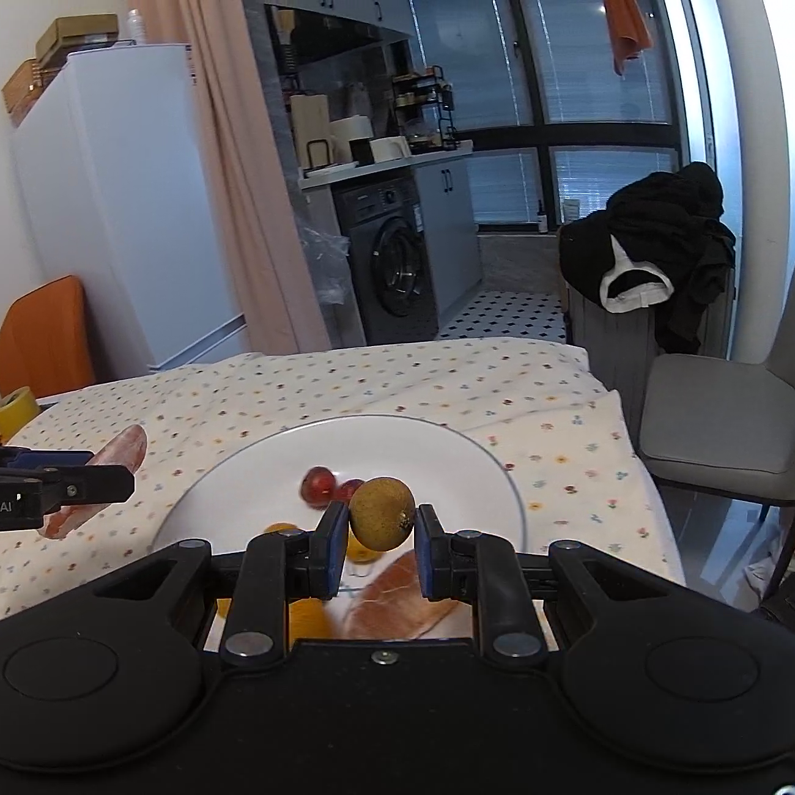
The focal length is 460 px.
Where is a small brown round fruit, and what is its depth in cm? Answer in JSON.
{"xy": [318, 487], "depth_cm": 27.6}
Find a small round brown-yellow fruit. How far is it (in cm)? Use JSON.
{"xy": [383, 506], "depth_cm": 14.0}
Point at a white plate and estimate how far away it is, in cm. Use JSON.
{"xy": [250, 492], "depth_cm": 28.9}
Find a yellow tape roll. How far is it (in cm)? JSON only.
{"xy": [12, 412], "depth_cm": 49.8}
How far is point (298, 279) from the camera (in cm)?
131.8
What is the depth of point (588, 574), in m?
0.074
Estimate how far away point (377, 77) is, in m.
2.262
